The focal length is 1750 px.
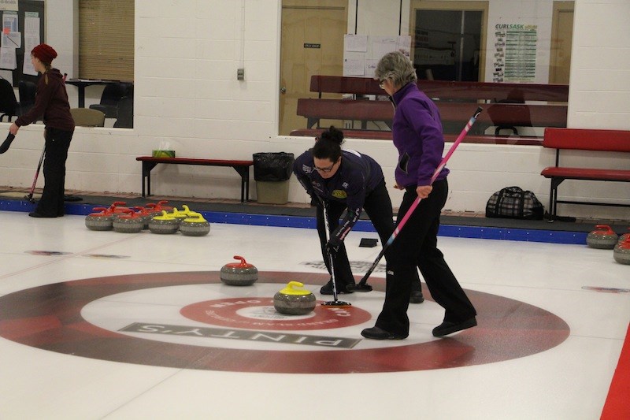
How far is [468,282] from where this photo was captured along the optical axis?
11891 mm

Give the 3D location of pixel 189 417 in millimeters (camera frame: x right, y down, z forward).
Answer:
(-435, 717, 6070)

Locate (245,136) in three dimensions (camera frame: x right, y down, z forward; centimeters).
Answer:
(-79, -83, 1983)

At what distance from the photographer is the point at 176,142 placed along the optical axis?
793 inches

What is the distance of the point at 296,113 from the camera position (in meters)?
20.0

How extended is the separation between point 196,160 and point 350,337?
10.9m

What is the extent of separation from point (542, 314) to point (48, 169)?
320 inches

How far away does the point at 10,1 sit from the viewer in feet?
70.0

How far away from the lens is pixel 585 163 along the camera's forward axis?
60.4ft

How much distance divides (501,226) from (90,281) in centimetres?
648

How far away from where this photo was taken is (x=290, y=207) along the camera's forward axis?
18797mm

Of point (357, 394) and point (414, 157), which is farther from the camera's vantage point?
point (414, 157)

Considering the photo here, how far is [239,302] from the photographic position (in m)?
10.0

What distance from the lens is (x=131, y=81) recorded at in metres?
20.7

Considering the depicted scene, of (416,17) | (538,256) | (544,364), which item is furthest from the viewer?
(416,17)

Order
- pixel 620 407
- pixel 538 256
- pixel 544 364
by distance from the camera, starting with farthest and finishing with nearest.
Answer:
pixel 538 256 > pixel 544 364 > pixel 620 407

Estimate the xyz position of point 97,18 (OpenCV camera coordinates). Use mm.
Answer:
(-2632, -2313, 21187)

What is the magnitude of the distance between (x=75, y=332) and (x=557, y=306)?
3.28m

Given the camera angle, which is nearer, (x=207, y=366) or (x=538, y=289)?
(x=207, y=366)

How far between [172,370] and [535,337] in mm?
2348

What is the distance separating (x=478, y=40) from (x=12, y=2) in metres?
5.84

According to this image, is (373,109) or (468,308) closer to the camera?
(468,308)

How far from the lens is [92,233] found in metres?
15.3
